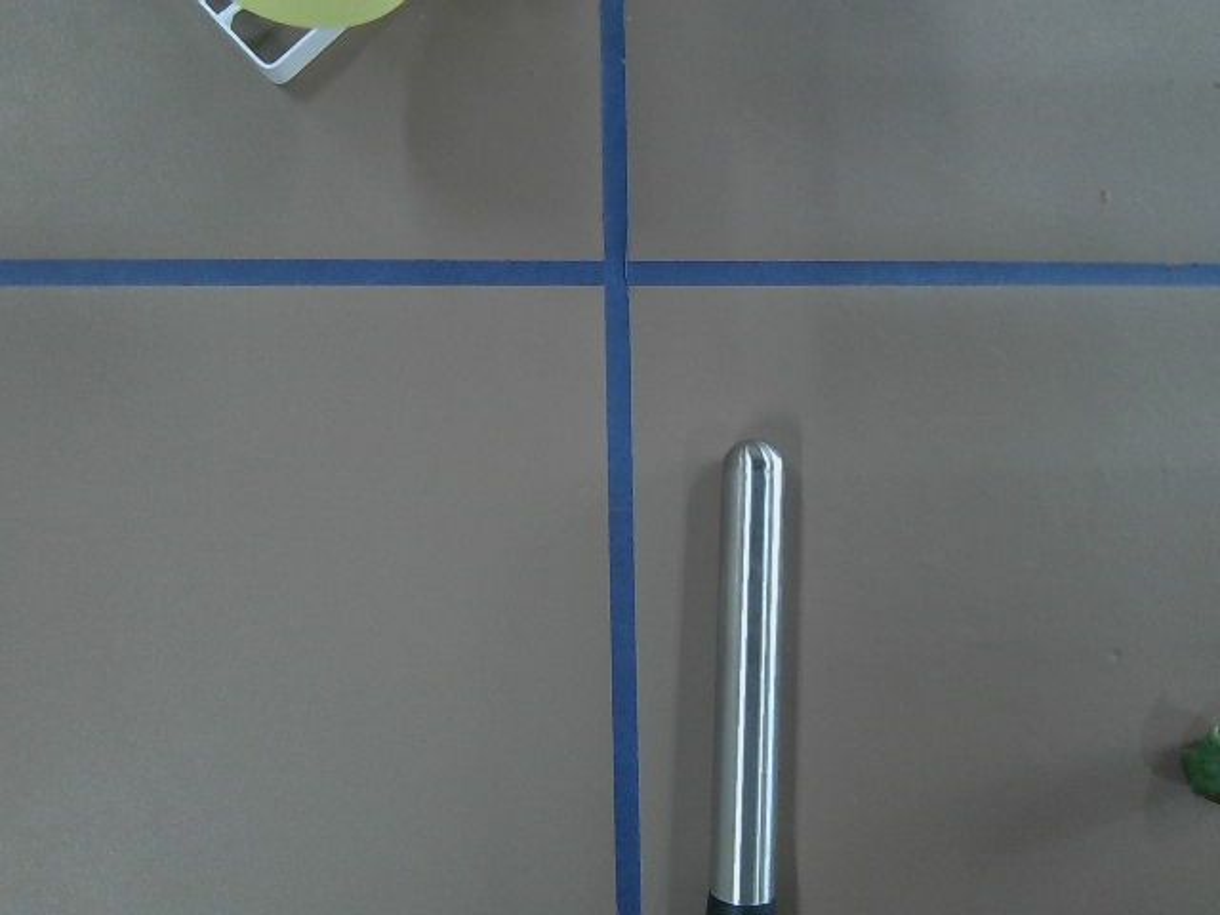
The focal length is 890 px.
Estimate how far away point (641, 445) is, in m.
0.349
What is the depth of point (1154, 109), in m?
0.369
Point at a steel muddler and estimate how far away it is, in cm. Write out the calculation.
Location: (748, 666)
Edges: (719, 677), (780, 679)
Size in pixels = √((780 - 719)² + (679 - 677)²) = 61 px
Real size ≈ 2.4 cm
Depth = focal length × real size / size in pixels = 890 × 2.4 / 61 = 35.0 cm
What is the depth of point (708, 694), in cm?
35.1
